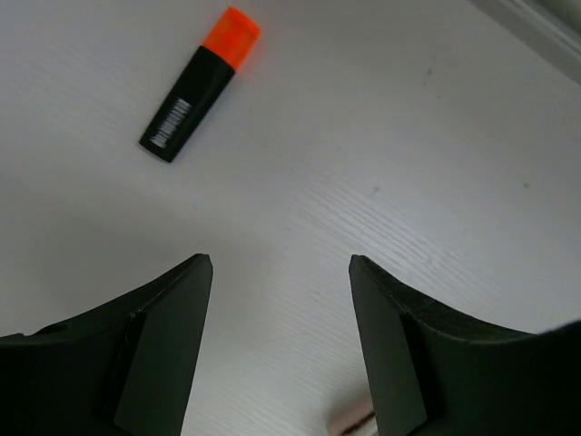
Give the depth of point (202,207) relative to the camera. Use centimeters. 23.5 centimeters
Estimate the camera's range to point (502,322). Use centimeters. 26.5 centimeters
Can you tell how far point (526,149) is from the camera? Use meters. 0.268 meters
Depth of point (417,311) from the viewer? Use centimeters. 8.5 centimeters
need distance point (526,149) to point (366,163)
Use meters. 0.128 meters
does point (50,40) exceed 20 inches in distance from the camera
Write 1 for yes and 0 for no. 0
